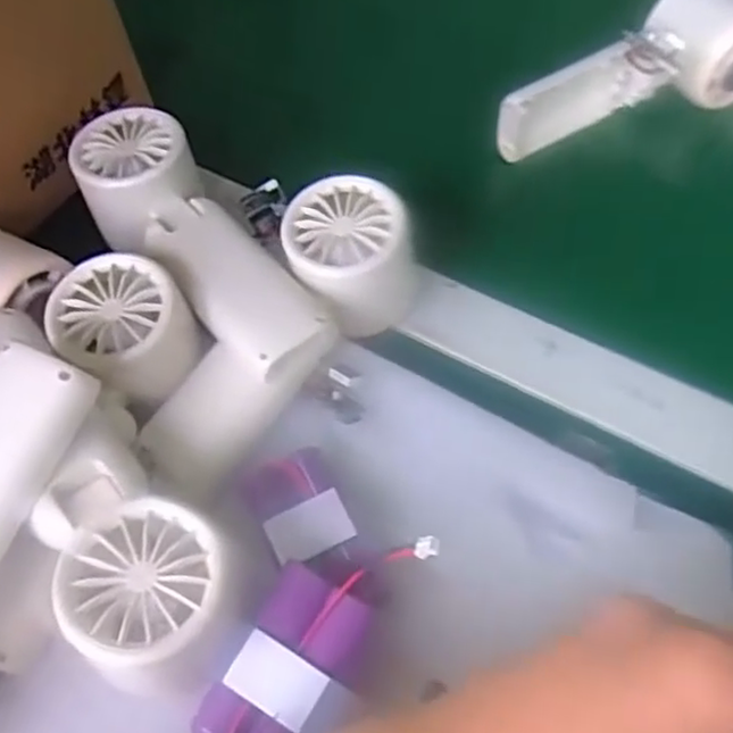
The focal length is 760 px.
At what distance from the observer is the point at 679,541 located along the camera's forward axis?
30.2cm

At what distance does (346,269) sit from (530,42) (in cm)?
40.9

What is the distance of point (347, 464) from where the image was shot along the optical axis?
308 millimetres

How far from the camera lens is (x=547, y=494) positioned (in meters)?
0.31

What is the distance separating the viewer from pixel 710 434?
1.082ft

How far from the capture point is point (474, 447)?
1.058ft

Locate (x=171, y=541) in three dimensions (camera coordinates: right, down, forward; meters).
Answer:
(-0.064, 0.057, 0.245)

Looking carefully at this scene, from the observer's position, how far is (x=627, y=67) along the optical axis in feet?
1.41

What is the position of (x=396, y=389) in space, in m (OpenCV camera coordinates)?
(0.013, 0.010, 0.333)

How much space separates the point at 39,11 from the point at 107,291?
0.448 ft

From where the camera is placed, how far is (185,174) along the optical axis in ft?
1.21

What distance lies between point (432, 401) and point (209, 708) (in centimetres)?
15.2

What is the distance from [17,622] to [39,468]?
0.06m

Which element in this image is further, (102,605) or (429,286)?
(429,286)

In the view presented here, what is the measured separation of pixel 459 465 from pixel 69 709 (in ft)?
0.57

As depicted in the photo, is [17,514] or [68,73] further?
[68,73]

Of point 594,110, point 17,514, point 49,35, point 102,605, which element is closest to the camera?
point 102,605

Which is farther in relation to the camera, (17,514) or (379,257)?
(379,257)

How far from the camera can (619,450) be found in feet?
1.10

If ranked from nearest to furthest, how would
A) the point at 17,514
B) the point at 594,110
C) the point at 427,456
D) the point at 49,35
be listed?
the point at 17,514, the point at 427,456, the point at 49,35, the point at 594,110

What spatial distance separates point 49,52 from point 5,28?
2.6 centimetres

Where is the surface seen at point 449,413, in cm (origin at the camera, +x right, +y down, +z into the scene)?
(3.6, 2.0, 33.1)

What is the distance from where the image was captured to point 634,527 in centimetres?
30.3
